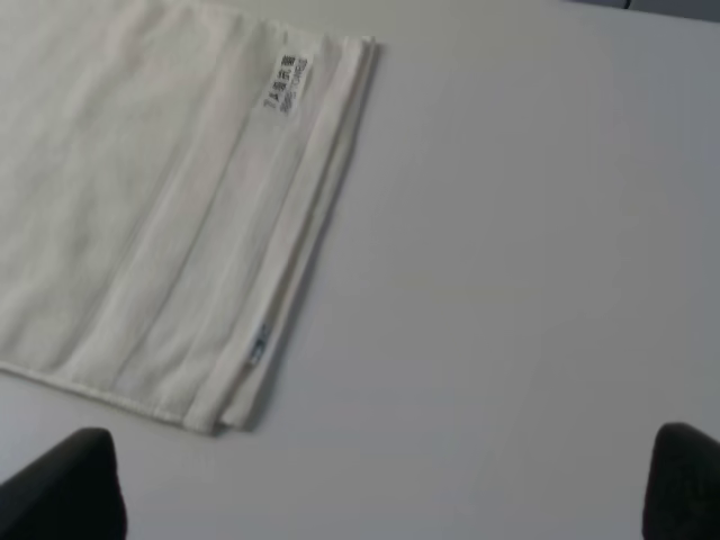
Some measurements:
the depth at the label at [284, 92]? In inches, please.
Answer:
20.4 inches
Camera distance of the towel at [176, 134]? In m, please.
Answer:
0.494 meters
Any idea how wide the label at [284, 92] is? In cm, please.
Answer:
2.5 centimeters
